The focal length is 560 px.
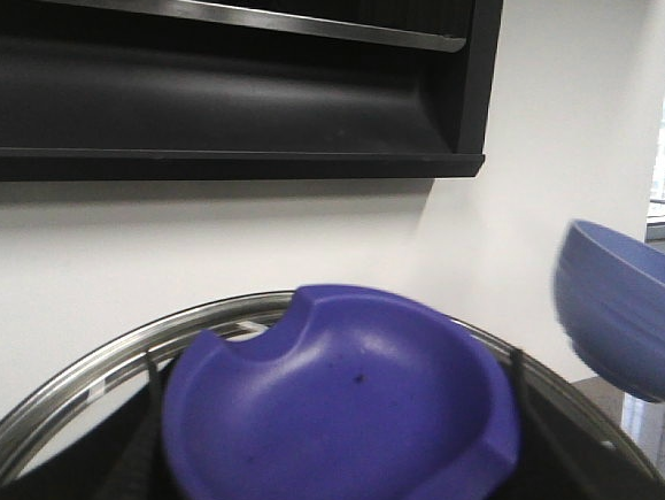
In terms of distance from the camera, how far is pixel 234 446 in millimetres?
86

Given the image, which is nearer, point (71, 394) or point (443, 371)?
point (443, 371)

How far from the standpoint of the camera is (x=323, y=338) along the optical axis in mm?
103

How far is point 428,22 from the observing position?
0.519 meters

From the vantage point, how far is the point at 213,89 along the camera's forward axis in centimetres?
45.9

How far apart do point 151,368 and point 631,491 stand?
73 mm

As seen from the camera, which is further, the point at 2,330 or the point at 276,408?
the point at 2,330

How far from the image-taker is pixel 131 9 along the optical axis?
1.271 feet

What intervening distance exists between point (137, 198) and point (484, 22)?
34.9cm

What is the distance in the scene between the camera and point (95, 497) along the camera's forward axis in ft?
0.209

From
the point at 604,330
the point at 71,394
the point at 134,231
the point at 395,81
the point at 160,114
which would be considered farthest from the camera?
the point at 395,81

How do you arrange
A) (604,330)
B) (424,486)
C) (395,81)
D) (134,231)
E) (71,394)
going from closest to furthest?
(424,486), (71,394), (604,330), (134,231), (395,81)

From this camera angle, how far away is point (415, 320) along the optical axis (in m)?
0.105

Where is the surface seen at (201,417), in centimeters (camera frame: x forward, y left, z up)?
(8.6, 2.0, -2.5)

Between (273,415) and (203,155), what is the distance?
36.4 cm

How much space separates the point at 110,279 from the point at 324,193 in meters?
0.213

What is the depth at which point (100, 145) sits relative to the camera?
41.0 cm

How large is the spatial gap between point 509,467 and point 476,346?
2.2 cm

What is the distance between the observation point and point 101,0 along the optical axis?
37.7 centimetres

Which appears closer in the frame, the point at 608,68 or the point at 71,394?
the point at 71,394

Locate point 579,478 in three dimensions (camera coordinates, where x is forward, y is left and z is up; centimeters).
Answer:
(6.9, -3.0, -2.7)

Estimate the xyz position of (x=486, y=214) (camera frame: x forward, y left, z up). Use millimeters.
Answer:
(670, -183, 42)

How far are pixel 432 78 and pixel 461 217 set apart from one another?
0.173 metres
